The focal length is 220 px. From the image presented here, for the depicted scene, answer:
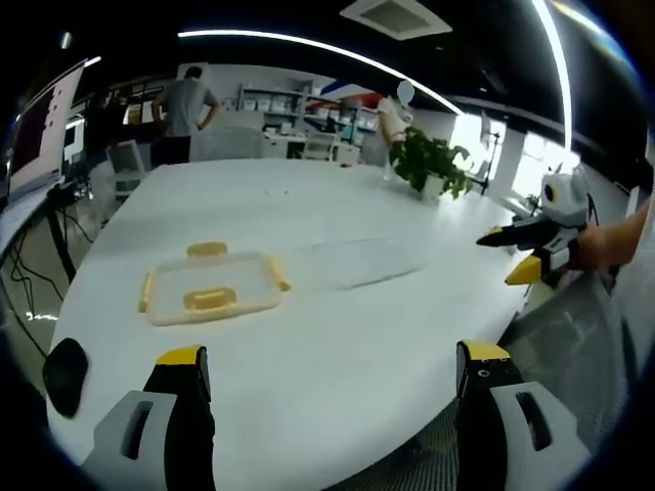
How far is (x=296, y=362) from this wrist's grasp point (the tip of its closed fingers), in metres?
0.095

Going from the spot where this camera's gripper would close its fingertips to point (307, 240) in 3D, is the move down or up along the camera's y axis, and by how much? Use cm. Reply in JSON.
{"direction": "up", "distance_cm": 6.1}

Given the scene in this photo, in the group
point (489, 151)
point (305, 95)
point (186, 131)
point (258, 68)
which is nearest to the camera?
point (186, 131)

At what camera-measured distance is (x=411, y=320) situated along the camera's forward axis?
0.855 ft

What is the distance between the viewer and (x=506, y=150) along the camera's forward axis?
317.7 centimetres

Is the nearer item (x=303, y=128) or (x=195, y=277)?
(x=195, y=277)

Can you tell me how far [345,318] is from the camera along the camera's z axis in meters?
0.250

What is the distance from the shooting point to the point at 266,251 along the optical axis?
34.1 cm

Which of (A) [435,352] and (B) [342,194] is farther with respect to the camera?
(B) [342,194]

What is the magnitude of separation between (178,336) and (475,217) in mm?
1052

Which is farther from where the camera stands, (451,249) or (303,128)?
(303,128)

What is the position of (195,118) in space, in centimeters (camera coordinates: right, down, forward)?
(-134.2, -126.0, 154.5)

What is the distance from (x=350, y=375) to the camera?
0.184 m

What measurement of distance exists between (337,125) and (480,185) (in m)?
3.364

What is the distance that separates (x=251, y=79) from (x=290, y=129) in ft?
4.964

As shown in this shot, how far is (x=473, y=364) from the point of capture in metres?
0.071

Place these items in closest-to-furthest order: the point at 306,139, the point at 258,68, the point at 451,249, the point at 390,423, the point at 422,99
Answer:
the point at 390,423 < the point at 451,249 < the point at 306,139 < the point at 258,68 < the point at 422,99

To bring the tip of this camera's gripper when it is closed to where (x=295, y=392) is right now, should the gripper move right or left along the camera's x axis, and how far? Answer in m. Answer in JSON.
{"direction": "left", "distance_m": 0.031}

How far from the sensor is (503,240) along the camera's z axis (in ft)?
0.807

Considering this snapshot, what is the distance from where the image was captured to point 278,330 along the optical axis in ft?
0.712

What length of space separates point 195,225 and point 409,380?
436 millimetres

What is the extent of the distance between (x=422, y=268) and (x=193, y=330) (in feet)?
1.210

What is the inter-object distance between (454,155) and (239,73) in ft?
15.357

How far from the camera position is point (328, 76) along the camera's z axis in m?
3.643

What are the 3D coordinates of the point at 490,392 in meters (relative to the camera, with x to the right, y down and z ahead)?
(0.060, 0.056, 0.052)

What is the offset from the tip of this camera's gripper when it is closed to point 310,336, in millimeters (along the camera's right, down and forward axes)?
(-21, 46, 95)

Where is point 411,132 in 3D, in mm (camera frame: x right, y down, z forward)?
(338, -487, 796)
